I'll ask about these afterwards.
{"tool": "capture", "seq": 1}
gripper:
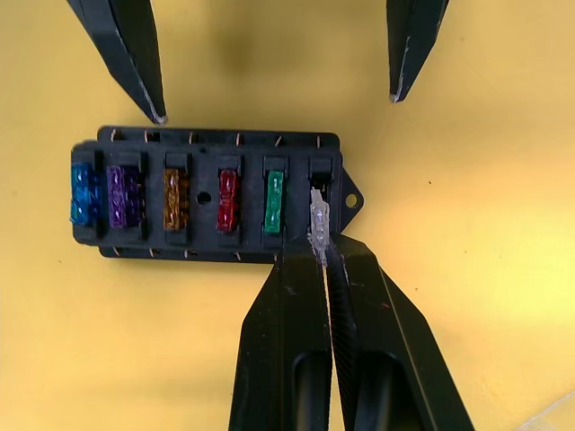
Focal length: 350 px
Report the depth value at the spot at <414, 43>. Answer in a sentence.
The camera is separated from the spot at <414, 43> by 4 inches.
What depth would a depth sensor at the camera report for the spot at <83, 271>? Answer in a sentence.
The camera sees the spot at <83, 271> at a depth of 6 inches.
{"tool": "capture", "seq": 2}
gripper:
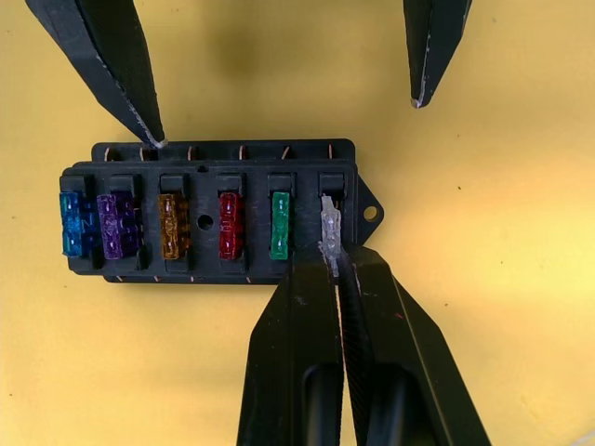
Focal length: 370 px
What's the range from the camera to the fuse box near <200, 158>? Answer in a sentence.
The camera sees the fuse box near <200, 158> at a depth of 5 inches.
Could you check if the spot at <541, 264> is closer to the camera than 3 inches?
No
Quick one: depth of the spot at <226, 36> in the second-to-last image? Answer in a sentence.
The image puts the spot at <226, 36> in the second-to-last image at a depth of 5 inches.
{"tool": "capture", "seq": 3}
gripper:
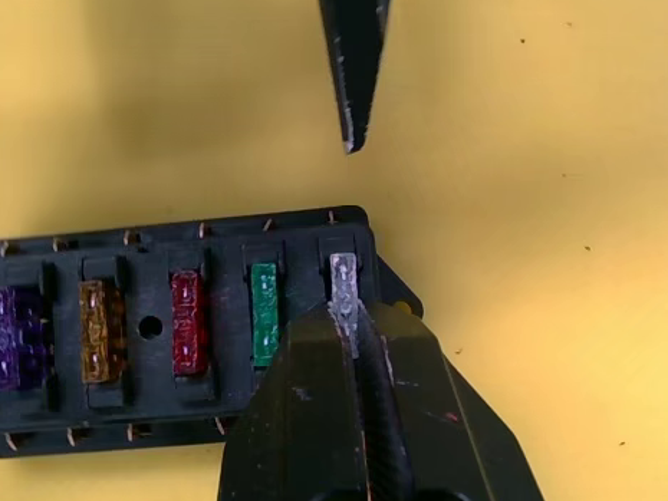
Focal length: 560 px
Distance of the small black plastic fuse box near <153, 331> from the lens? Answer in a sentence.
The camera is separated from the small black plastic fuse box near <153, 331> by 5 inches.
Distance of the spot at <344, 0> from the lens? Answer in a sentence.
From the viewpoint of this photo, the spot at <344, 0> is 4 inches away.
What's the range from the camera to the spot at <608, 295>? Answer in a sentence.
The range from the camera to the spot at <608, 295> is 5 inches.
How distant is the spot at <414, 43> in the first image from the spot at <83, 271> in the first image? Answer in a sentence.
distance from the spot at <83, 271> in the first image to the spot at <414, 43> in the first image is roughly 6 inches
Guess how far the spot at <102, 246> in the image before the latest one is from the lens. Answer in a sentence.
The spot at <102, 246> in the image before the latest one sits 5 inches from the camera.
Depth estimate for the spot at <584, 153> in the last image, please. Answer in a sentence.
The spot at <584, 153> in the last image has a depth from the camera of 6 inches.
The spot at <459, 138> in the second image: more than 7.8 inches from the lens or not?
No
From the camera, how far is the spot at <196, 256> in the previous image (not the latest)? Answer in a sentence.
Looking through the camera, the spot at <196, 256> in the previous image (not the latest) is about 5 inches away.
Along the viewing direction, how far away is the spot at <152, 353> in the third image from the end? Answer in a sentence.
The camera sees the spot at <152, 353> in the third image from the end at a depth of 6 inches.
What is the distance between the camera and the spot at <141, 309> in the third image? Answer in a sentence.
The spot at <141, 309> in the third image is at a depth of 5 inches.
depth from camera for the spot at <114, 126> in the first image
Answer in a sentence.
The spot at <114, 126> in the first image appears at a camera distance of 5 inches.
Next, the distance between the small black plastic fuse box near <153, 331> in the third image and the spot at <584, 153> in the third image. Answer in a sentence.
The distance of the small black plastic fuse box near <153, 331> in the third image from the spot at <584, 153> in the third image is about 4 inches.
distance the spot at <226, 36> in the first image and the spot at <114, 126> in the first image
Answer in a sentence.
Going straight from the spot at <226, 36> in the first image to the spot at <114, 126> in the first image covers 2 inches.
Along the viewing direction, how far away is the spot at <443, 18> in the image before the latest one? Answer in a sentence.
The depth of the spot at <443, 18> in the image before the latest one is 3 inches.
